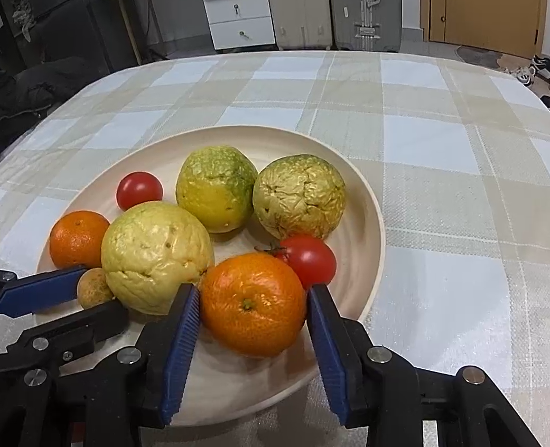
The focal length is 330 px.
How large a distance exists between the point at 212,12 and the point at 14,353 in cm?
202.9

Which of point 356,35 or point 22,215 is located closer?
point 22,215

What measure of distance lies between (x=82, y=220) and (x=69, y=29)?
2431 mm

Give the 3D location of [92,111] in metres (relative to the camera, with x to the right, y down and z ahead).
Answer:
(-0.275, -0.170, 0.416)

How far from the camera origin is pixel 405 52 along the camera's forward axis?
67.65 inches

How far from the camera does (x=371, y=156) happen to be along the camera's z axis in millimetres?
251

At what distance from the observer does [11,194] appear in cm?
29.7

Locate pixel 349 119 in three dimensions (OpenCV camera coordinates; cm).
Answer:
(7.3, -10.0, 29.6)

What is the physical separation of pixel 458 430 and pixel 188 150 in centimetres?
25.4

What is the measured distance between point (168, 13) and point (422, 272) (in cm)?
244.8

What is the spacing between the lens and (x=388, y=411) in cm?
6.0

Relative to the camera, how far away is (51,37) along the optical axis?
172.8cm

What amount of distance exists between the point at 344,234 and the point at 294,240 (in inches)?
1.71

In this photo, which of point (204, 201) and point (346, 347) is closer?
point (346, 347)

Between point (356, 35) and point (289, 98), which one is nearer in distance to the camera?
point (289, 98)

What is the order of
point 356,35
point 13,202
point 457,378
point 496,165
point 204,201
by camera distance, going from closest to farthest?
point 457,378
point 204,201
point 496,165
point 13,202
point 356,35

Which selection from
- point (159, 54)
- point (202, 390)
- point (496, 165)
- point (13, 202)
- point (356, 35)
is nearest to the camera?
point (202, 390)

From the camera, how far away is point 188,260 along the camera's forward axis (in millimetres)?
138

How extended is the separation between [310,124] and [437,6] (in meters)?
2.23

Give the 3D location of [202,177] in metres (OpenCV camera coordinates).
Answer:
(-0.039, -0.025, 0.172)

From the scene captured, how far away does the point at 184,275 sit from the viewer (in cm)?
13.6

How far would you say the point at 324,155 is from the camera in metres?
0.21

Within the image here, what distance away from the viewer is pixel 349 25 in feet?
4.96
